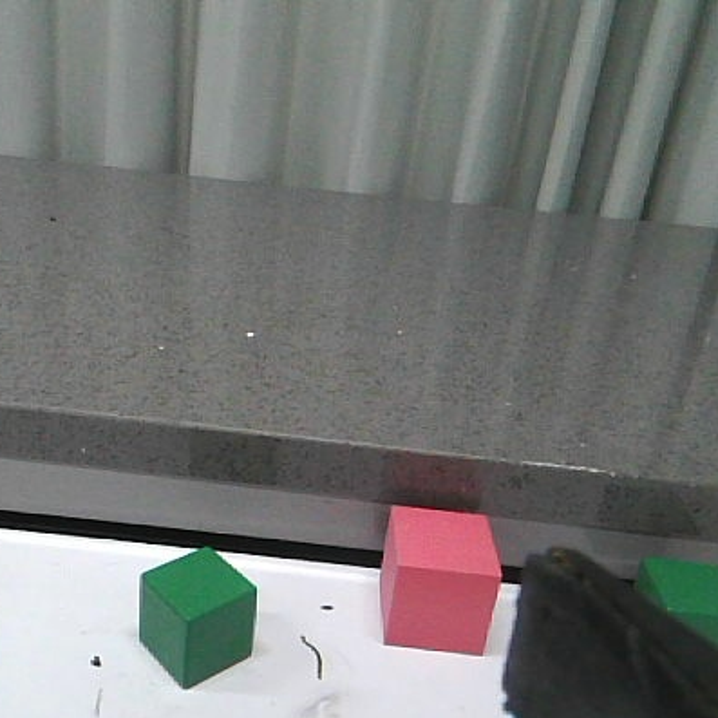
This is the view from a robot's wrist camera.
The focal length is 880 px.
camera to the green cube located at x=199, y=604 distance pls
About 47.9 centimeters from the camera.

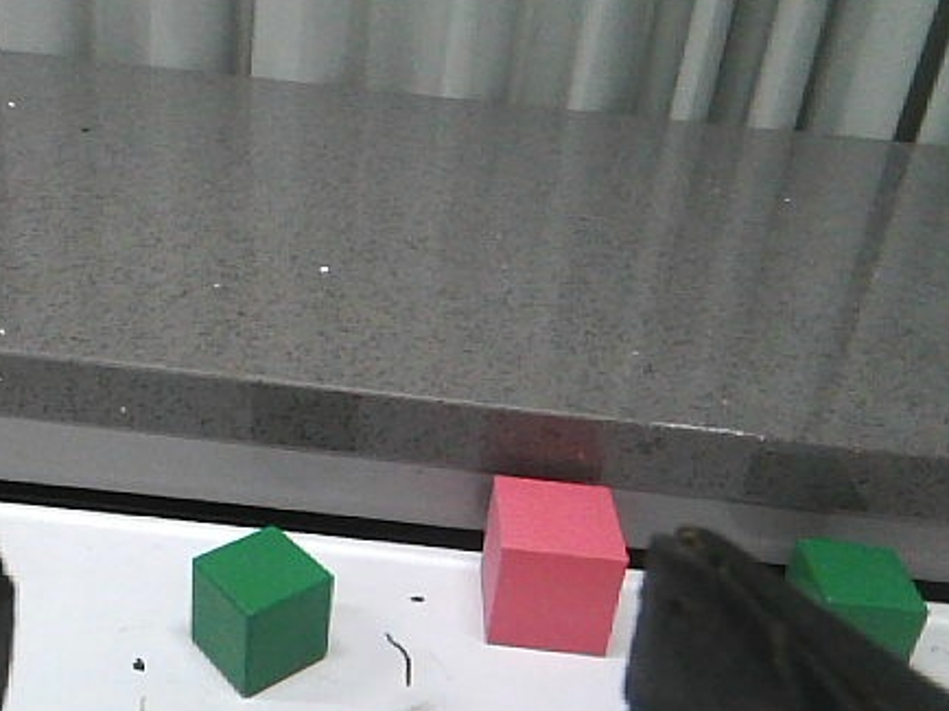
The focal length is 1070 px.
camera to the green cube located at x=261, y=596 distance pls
About 47.9 centimeters from the camera.

